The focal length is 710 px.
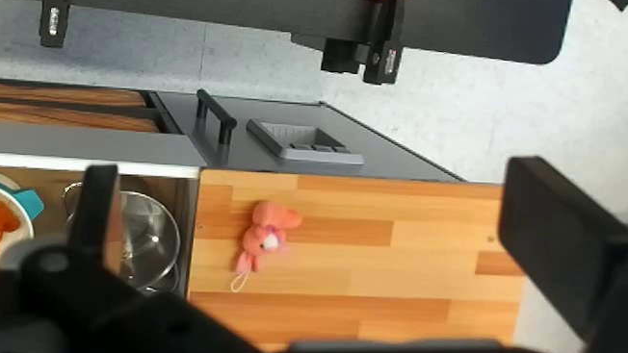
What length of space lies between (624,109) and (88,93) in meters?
1.116

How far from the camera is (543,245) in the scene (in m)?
0.151

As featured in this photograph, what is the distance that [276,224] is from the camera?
2.459ft

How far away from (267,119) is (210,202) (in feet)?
1.195

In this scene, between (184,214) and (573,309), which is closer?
(573,309)

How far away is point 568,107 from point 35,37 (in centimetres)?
107.9

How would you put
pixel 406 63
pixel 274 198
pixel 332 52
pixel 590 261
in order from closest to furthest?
pixel 590 261 < pixel 332 52 < pixel 274 198 < pixel 406 63

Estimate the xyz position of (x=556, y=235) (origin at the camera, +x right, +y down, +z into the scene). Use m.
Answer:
(0.045, 0.011, 0.147)

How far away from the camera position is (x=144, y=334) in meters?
0.090

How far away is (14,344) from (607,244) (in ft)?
0.320

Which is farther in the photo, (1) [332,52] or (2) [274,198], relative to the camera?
(2) [274,198]

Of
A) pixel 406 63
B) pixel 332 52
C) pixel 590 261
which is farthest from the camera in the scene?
pixel 406 63

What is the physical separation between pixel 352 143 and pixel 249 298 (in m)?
0.297

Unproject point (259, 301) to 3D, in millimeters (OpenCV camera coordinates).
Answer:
(-62, 138, 797)

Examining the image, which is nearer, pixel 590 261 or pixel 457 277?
pixel 590 261

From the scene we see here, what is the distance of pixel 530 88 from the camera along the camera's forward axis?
4.969 ft

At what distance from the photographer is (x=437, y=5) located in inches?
25.34

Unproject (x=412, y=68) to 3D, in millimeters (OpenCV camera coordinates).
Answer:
(189, -213, 1418)

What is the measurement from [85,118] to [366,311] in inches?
18.15

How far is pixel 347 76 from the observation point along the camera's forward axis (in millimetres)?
1377

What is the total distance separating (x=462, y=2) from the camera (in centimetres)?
65.0

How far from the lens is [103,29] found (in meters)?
1.205

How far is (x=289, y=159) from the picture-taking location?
0.852m
